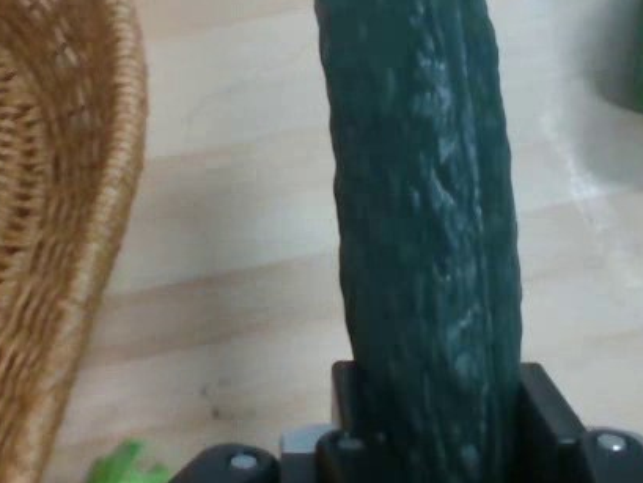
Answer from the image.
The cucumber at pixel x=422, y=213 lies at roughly 15.3 cm from the camera.
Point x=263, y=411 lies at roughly 31.9 cm from the camera.
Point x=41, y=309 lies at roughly 31.8 cm from the camera.
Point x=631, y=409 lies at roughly 32.2 cm from the camera.
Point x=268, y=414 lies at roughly 31.9 cm from the camera.
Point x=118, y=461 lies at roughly 30.0 cm from the camera.
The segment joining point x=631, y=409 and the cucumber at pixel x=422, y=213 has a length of 19.9 cm.
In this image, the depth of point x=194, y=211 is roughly 33.8 cm.
